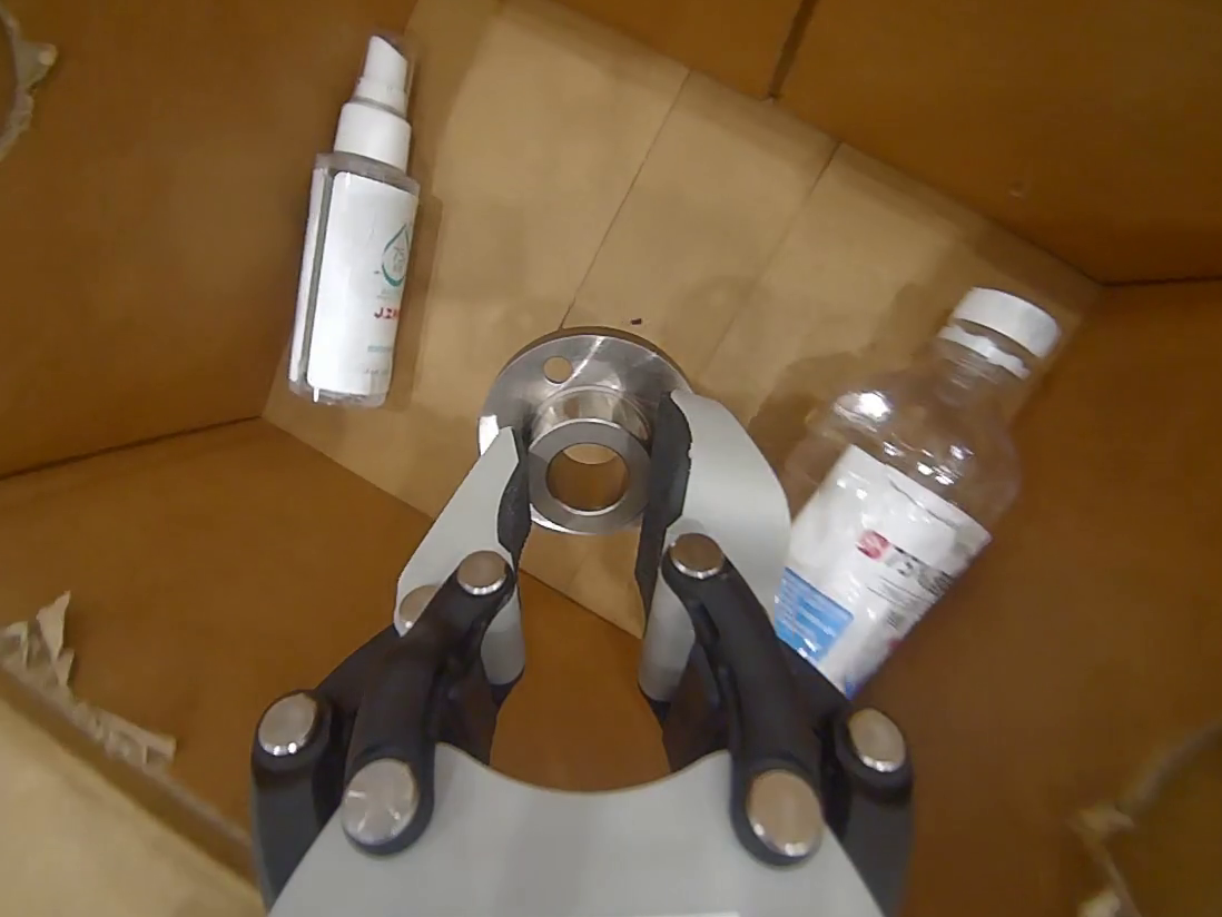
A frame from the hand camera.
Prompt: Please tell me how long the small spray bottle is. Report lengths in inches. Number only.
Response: 5.5

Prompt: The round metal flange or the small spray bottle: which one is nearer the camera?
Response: round metal flange

